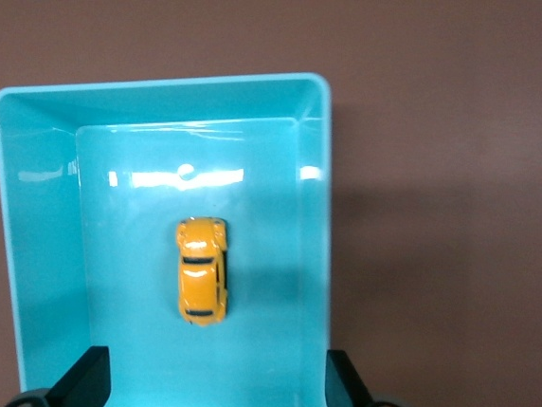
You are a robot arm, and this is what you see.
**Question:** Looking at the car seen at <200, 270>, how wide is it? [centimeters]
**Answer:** 4 centimeters

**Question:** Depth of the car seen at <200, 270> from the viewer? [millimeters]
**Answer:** 337 millimeters

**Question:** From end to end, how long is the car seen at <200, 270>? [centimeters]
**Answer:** 10 centimeters

